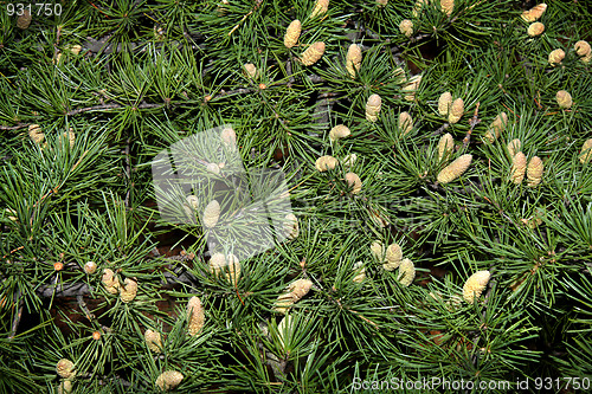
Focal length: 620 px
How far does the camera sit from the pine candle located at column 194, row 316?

Around 62.0 cm

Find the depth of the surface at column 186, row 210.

Around 64.6 cm

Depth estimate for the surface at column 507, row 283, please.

Around 64.1 cm

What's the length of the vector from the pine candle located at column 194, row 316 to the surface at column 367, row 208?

Around 21.6 cm

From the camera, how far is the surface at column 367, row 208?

Around 67.6 cm

